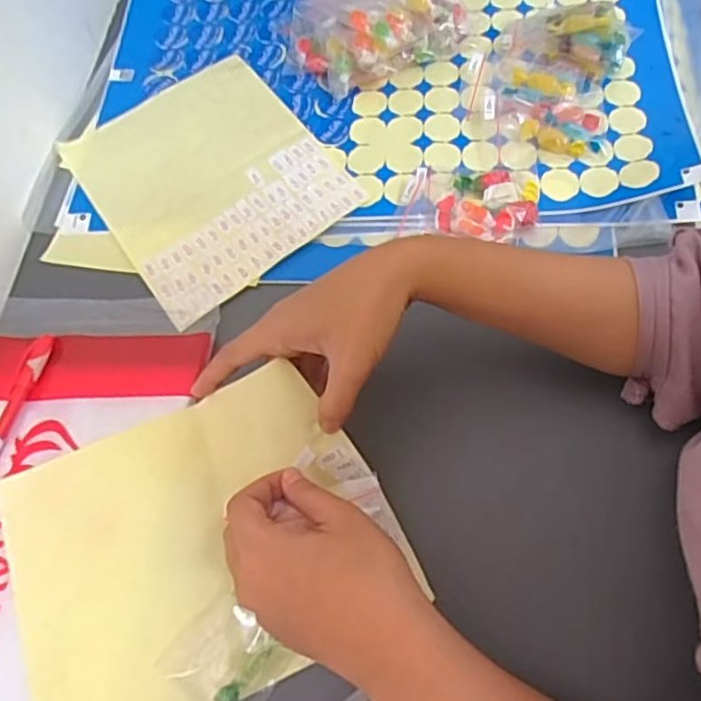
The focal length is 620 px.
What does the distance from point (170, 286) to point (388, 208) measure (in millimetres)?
164

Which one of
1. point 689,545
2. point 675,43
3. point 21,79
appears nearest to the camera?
point 689,545

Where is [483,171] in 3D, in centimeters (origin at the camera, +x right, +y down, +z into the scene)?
(10.3, -13.8, 45.1)

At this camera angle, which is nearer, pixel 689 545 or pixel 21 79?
pixel 689 545

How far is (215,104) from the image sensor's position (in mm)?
542

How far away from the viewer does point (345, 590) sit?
0.289 m

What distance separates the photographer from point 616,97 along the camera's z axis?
18.12 inches

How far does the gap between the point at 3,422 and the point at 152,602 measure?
15.9 centimetres

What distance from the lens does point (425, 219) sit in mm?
450

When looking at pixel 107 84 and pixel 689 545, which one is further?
pixel 107 84

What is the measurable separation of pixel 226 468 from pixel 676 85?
1.473 ft

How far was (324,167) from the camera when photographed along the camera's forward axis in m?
0.489

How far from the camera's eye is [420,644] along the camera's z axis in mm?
274

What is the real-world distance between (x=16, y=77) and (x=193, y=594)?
1.332 feet

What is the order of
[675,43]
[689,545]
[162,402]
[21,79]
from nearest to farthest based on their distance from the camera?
[689,545] < [162,402] < [675,43] < [21,79]

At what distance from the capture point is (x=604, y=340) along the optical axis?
0.325 metres

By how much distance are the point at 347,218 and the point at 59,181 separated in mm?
242

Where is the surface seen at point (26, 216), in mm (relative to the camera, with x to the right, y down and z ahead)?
(-233, -104, 521)

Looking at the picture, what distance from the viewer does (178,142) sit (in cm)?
53.5

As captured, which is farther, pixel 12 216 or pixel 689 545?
pixel 12 216

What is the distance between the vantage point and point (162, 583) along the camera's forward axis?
1.284 feet

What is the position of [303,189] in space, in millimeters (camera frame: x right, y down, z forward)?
(-32, -127, 487)

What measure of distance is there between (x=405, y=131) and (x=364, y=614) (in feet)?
1.175
